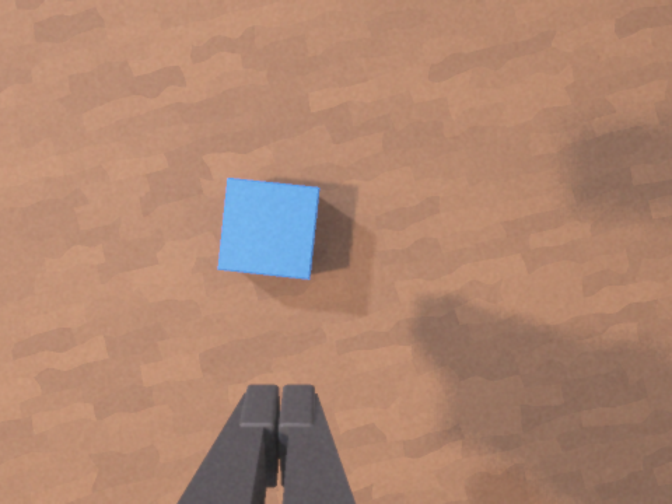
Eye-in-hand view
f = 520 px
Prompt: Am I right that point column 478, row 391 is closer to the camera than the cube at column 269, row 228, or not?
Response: No

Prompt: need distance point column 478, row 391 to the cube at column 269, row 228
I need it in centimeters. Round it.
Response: About 13 cm

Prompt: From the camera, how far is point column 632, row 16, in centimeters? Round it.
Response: About 26 cm

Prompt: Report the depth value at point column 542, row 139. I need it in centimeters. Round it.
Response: About 25 cm

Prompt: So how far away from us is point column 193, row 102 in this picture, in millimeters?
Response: About 248 mm

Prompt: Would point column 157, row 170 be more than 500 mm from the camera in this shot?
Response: No

